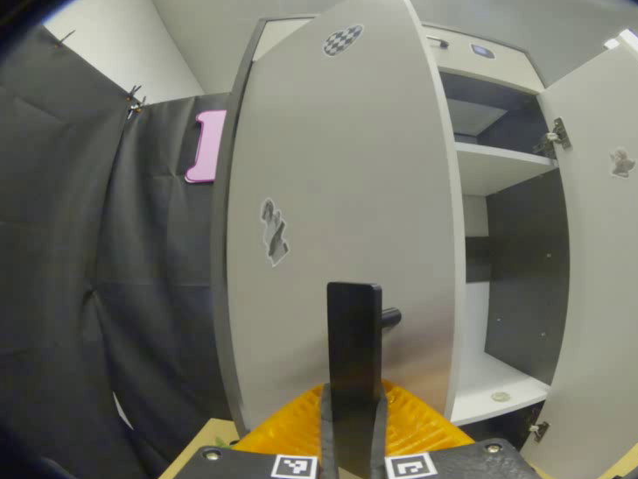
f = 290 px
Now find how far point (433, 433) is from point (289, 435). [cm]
4.2 centimeters
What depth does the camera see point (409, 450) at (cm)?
5.0 centimeters
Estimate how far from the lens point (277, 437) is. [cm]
6.2 centimeters
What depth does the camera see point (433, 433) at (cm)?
5.7 centimeters
